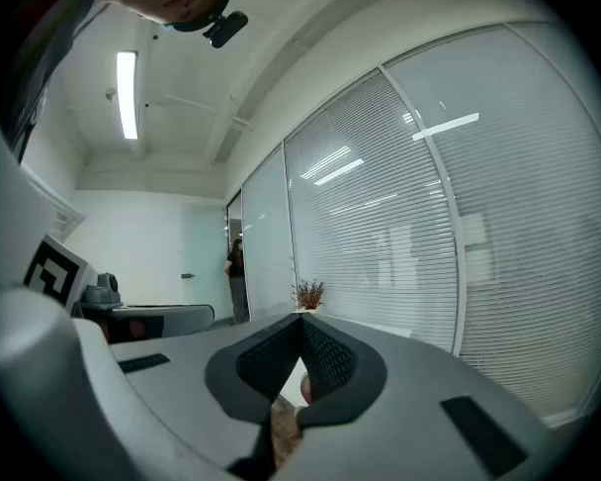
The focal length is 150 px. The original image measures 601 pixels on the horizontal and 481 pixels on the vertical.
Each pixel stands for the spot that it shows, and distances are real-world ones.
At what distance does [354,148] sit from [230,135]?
105.28 inches

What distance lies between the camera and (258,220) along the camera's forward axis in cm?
173.8

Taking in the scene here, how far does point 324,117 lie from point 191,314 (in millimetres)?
1436

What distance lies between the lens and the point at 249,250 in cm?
191.3

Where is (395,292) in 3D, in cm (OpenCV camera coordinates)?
(49.4, 27.2, 67.2)

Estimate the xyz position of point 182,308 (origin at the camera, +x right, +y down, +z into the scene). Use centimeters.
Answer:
(-11.3, 6.5, 11.5)

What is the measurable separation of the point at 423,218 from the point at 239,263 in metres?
2.414

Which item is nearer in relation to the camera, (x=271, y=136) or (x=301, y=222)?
(x=301, y=222)

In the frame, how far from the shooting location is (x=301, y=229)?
3.915 feet

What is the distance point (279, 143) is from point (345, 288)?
1.548 meters

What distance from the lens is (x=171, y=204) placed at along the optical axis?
7.294 ft

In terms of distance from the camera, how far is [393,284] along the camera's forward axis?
0.683 meters

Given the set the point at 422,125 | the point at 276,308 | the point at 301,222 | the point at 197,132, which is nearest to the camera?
the point at 422,125

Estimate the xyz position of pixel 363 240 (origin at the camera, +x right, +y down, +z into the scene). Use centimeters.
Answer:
(36.2, -0.2, 81.8)

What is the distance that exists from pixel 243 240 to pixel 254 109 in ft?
7.244

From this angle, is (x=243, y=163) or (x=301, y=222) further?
(x=243, y=163)

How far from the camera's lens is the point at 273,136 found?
60.87 inches

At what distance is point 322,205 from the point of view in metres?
1.038

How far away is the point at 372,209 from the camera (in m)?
0.776

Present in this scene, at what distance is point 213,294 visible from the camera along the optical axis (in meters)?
2.396

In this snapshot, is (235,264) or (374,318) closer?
(374,318)

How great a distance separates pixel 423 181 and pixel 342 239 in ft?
1.822

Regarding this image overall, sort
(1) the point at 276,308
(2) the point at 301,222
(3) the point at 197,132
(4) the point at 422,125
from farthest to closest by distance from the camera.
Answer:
1. (3) the point at 197,132
2. (1) the point at 276,308
3. (2) the point at 301,222
4. (4) the point at 422,125
